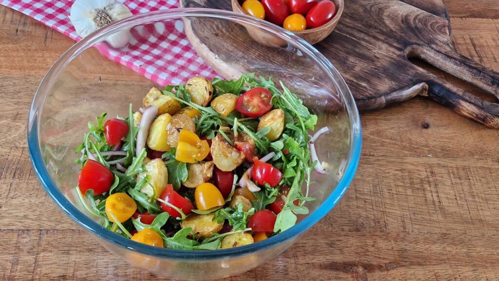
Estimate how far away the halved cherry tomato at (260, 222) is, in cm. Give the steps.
Edges: (248, 221), (275, 221)
Physical size ≈ 1.9 cm
Size in pixels = 275 − 248 = 27 px
Focal length ≈ 750 px
Depth = focal length × physical size ÷ size in pixels = 750 × 1.9 ÷ 27 = 52.8 cm
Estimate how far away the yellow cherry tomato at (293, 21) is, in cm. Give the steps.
Edges: (283, 22), (306, 22)
Physical size ≈ 2.2 cm
Size in pixels = 306 − 283 = 23 px
Depth = focal length × physical size ÷ size in pixels = 750 × 2.2 ÷ 23 = 71.7 cm
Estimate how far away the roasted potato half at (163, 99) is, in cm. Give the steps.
Edges: (146, 94), (177, 111)
Physical size ≈ 2.7 cm
Size in pixels = √((177 − 146)² + (111 − 94)²) = 35 px
Depth = focal length × physical size ÷ size in pixels = 750 × 2.7 ÷ 35 = 57.9 cm
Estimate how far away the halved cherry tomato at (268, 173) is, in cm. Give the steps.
Edges: (251, 168), (282, 179)
Physical size ≈ 2.3 cm
Size in pixels = √((282 − 251)² + (179 − 168)²) = 33 px
Depth = focal length × physical size ÷ size in pixels = 750 × 2.3 ÷ 33 = 52.3 cm
